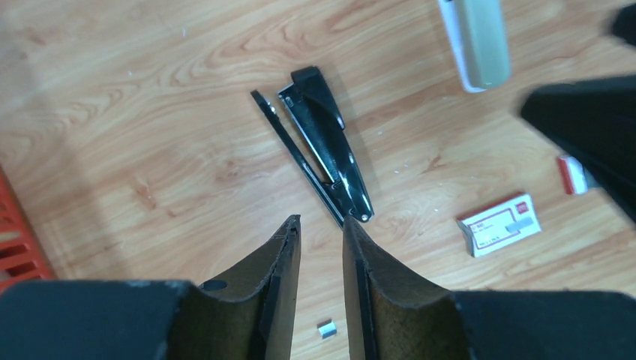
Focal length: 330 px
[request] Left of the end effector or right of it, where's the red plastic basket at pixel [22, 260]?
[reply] left
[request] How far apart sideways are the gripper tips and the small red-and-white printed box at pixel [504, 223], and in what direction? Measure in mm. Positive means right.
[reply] 170
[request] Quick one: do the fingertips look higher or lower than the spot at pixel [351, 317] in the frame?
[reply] Higher
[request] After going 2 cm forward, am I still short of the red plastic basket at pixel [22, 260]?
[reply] Yes
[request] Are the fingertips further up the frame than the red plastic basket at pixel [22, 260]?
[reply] Yes
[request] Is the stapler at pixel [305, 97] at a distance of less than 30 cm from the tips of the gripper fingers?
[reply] Yes
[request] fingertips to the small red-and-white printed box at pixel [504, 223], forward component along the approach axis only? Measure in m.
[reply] 0.081
